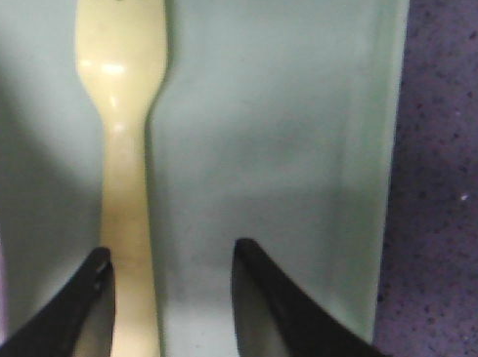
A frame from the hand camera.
Need the vertical delta between the gripper's pointing axis and the small yellow plastic fork at (120, 28) in end-effector coordinates. (Unit: cm) A rough figure will do. Answer in JSON. Use signs: + is up. Answer: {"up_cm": 5}
The plate at (270, 137): still ahead of the fingertips after they advance 10 cm in the direction they face? Answer in JSON. Answer: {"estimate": false}
Camera view: the small yellow plastic fork at (120, 28) left or right of the gripper? Answer in JSON. Answer: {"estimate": "left"}
What left-right and up-down translation of the end effector aligns it with the plate at (270, 137), leaving depth alone in cm? A rough figure will do. Answer in JSON. Use signs: + is right and up. Answer: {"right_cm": 3, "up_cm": 2}
